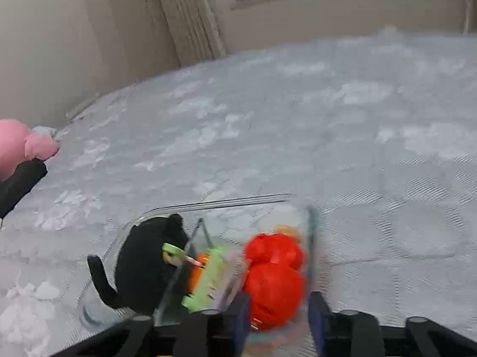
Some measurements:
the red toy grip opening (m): 0.043
